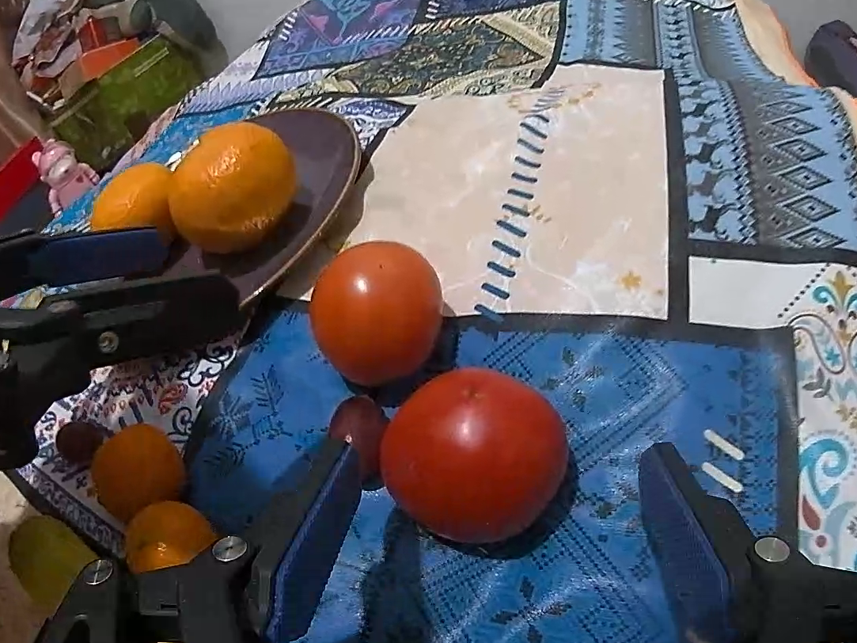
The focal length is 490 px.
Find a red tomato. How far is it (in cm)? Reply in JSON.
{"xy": [473, 454], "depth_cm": 11.5}
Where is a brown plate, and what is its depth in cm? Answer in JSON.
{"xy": [324, 147], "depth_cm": 25.5}
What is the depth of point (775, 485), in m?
0.122
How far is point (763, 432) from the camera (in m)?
0.132
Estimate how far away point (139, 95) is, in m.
1.122
